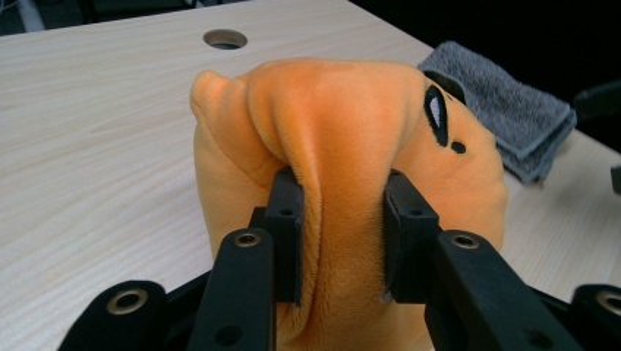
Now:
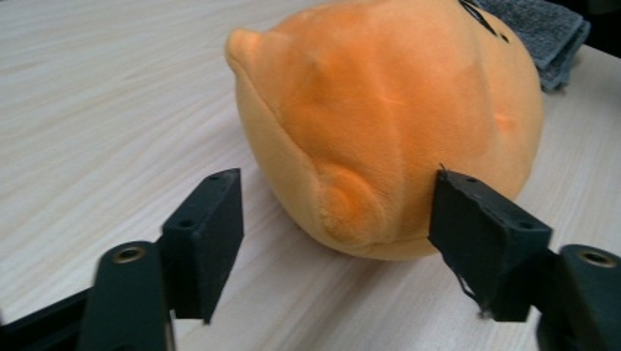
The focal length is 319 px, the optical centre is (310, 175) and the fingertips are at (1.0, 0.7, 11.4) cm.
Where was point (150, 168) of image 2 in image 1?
[85, 236]
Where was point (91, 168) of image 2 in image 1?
[25, 231]
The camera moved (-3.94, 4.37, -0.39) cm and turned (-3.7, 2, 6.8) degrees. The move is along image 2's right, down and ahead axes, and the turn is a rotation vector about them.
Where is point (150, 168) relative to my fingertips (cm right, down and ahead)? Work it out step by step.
Match in image 1: (85, 236)
Lens distortion: small
With the camera's turn undone = (85, 236) rotated by (3.7, -2, -6.8) degrees = (79, 243)
Disparity in y = 243 - 168 = 75 px
Pixels from centre = 243 - 175 = 68 px
Depth = (focal length × move down - pixels from centre × move ahead) / disparity = (319 × 4.37 - 68 × (-0.39)) / 75 = (1394.03 - (-26.52)) / 75 = 1420.55 / 75 = 18.9 cm
Right of the camera = (x - centre x) × depth / focal length = (150 - 310) × 18.9 / 319 = -9.5 cm
Down from the camera = (y - centre y) × depth / focal length = (168 - 175) × 18.9 / 319 = -0.4 cm
From the fingertips = (right, down, depth) - fingertips = (-9.5, -0.4, 18.9) - (1.0, 0.7, 11.4) = (-10.5, -1.1, 7.5) cm
Is that point where the fingertips would close? no
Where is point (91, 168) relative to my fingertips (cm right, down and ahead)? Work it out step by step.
Match in image 1: (25, 231)
Lens distortion: small
With the camera's turn undone = (25, 231) rotated by (3.7, -2, -6.8) degrees = (16, 246)
Disparity in y = 246 - 168 = 78 px
Pixels from centre = 246 - 175 = 71 px
Depth = (focal length × move down - pixels from centre × move ahead) / disparity = (319 × 4.37 - 71 × (-0.39)) / 78 = (1394.03 - (-27.69)) / 78 = 1421.72 / 78 = 18.2 cm
Right of the camera = (x - centre x) × depth / focal length = (91 - 310) × 18.2 / 319 = -12.5 cm
Down from the camera = (y - centre y) × depth / focal length = (168 - 175) × 18.2 / 319 = -0.4 cm
From the fingertips = (right, down, depth) - fingertips = (-12.5, -0.4, 18.2) - (1.0, 0.7, 11.4) = (-13.5, -1.1, 6.8) cm
Is that point where the fingertips would close? no
